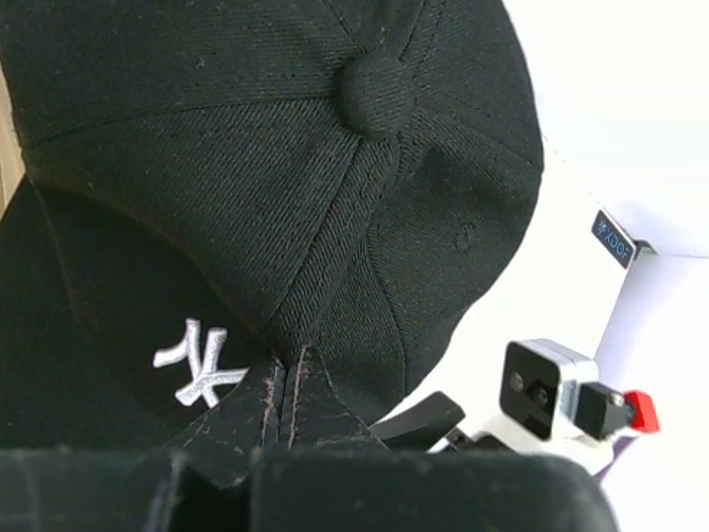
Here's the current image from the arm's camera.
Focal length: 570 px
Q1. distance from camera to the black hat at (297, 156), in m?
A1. 0.131m

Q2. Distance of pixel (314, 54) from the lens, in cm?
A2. 13.3cm

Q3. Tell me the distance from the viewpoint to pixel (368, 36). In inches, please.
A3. 5.4in

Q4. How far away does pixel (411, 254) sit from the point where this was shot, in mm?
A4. 155mm

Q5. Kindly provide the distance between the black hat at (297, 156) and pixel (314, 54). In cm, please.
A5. 2.4cm

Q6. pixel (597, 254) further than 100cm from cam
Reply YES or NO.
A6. NO

